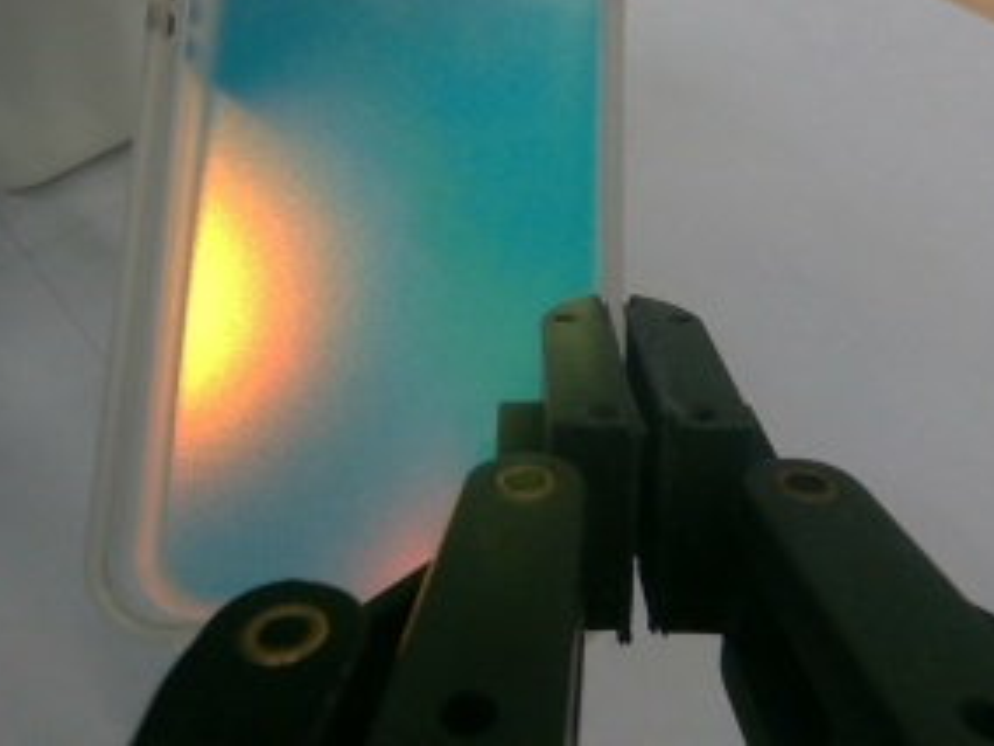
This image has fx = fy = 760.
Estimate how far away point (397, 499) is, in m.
0.10
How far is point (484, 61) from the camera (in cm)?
11.5
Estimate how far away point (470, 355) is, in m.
0.11
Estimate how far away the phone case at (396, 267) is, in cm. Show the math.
Physical size ≈ 6.9 cm
Endpoints: (126, 262), (616, 272)
Size in pixels = √((616 − 126)² + (272 − 262)²) = 490 px
Depth = focal length × physical size ÷ size in pixels = 760 × 6.9 ÷ 490 = 10.7 cm
